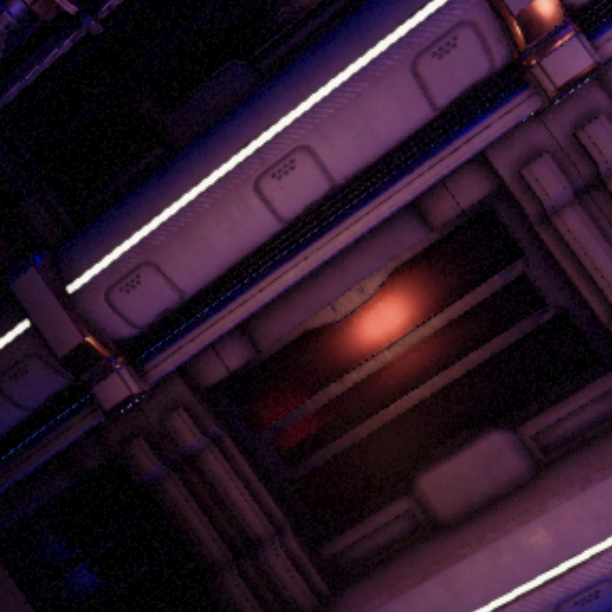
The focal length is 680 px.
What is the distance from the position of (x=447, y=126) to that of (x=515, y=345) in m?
2.45

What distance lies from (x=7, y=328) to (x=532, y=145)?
5446mm

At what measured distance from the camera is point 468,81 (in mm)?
6239

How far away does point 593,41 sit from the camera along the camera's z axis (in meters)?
6.19

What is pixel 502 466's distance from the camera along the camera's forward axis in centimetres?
714

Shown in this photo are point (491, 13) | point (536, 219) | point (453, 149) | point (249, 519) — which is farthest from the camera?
point (249, 519)

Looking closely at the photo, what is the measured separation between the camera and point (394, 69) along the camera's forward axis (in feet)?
19.8

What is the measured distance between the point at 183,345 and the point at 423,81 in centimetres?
332

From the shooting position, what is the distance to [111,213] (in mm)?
6549

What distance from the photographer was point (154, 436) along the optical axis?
7.37m

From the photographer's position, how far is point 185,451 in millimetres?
7308

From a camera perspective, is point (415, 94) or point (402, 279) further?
point (402, 279)

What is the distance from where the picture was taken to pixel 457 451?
731cm

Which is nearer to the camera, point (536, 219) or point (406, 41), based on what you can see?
point (406, 41)

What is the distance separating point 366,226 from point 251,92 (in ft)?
5.48

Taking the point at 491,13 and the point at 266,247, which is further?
the point at 266,247

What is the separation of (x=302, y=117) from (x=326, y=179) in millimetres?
597

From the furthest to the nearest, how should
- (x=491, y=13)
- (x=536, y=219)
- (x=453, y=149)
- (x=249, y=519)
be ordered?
(x=249, y=519) → (x=536, y=219) → (x=453, y=149) → (x=491, y=13)

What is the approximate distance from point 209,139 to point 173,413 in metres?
2.90

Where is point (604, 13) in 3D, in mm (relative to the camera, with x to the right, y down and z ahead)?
(2567, -2544, 6274)

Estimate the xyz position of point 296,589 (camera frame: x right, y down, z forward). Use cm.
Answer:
(-13, 304, 723)

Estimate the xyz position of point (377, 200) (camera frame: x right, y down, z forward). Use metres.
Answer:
(0.63, -0.98, 6.47)

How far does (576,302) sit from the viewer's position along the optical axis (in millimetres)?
7195
